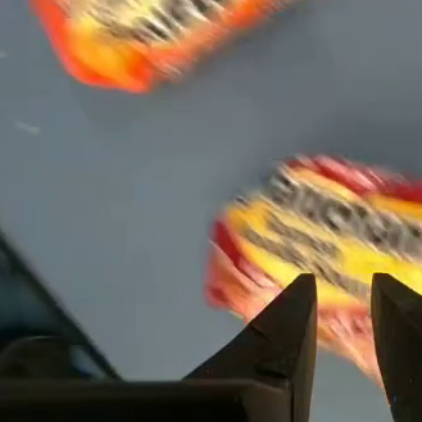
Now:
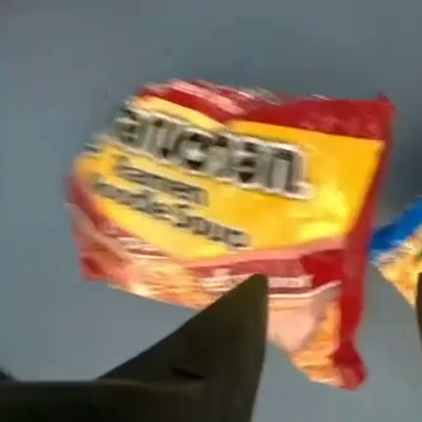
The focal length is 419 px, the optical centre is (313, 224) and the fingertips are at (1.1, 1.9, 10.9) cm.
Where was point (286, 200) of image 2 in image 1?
[408, 263]
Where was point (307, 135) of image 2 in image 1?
out of view
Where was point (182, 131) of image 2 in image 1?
[328, 200]
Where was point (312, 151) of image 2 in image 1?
out of view
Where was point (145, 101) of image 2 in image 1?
[297, 172]
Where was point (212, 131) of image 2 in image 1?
[352, 202]
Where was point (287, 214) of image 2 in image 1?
[408, 274]
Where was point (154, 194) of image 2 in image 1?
[294, 245]
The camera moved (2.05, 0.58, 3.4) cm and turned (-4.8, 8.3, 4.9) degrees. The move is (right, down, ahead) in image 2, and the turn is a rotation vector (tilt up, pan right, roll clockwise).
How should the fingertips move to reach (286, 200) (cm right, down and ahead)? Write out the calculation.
Same point in image 1: (408, 263)
Lens distortion: small
With the camera's turn undone = (408, 263) rotated by (4.8, -8.3, -4.9) degrees = (347, 222)
Disparity in x = 347 − 286 = 61 px
Pixels from centre = 347 − 313 = 34 px
Depth = (focal length × move right − pixels from centre × move ahead) ÷ disparity = (419 × 2.05 − 34 × 3.4) ÷ 61 = (858.95 − 115.6) ÷ 61 = 743.35 ÷ 61 = 12.2 cm
Right of the camera = (x − centre x) × depth ÷ focal length = (286 − 313) × 12.2 ÷ 419 = -0.8 cm
Down from the camera = (y − centre y) × depth ÷ focal length = (200 − 224) × 12.2 ÷ 419 = -0.7 cm
Offset = (right, down, depth) − fingertips = (-0.8, -0.7, 12.2) − (1.1, 1.9, 10.9) = (-1.9, -2.6, 1.3) cm
If I closed now, would that point be between the fingertips? no
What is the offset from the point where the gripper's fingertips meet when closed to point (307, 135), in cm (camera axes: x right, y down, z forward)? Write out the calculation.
Same point in image 1: out of view, so can't triangulate
Estimated depth ≈ 11.6 cm
Right of the camera = (x − centre x) × depth ÷ focal length = (307 − 313) × 11.6 ÷ 419 = -0.2 cm
Down from the camera = (y − centre y) × depth ÷ focal length = (135 − 224) × 11.6 ÷ 419 = -2.5 cm
Offset = (right, down, depth) − fingertips = (-0.2, -2.5, 11.6) − (1.1, 1.9, 10.9) = (-1.3, -4.4, 0.7) cm
If I closed now, would that point be between the fingertips? no
